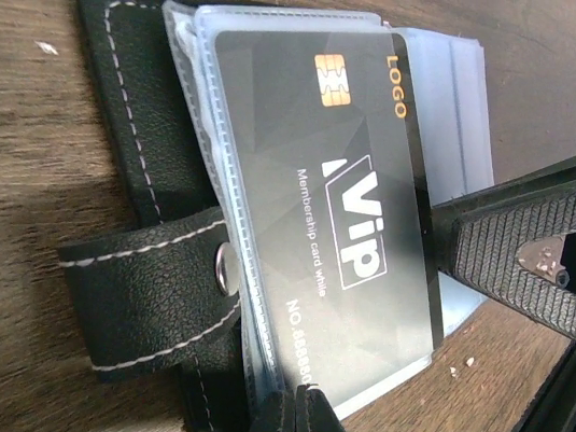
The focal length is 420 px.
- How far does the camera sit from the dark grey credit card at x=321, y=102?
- around 89 millimetres
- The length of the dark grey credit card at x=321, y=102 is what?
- around 83 millimetres
